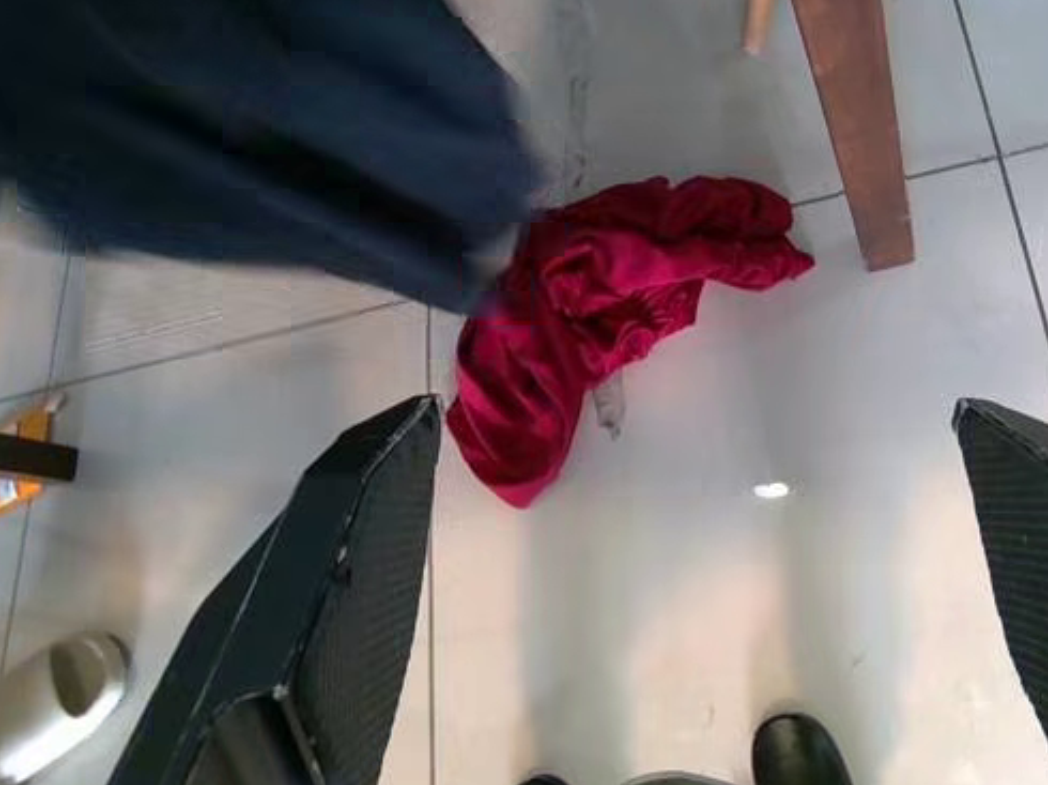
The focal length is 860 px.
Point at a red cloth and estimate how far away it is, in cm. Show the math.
Pixel: (606, 276)
Endpoints: (451, 432), (747, 181)
Apparent span = sqrt((747 - 451)^2 + (432 - 181)^2) = 388 px
Real span ≈ 38.0 cm
Distance = focal length * real span / apparent span = 860 * 38.0 / 388 = 84.2 cm
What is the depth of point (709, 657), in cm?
70.3
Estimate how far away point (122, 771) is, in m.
0.063
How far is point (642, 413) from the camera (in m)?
0.801
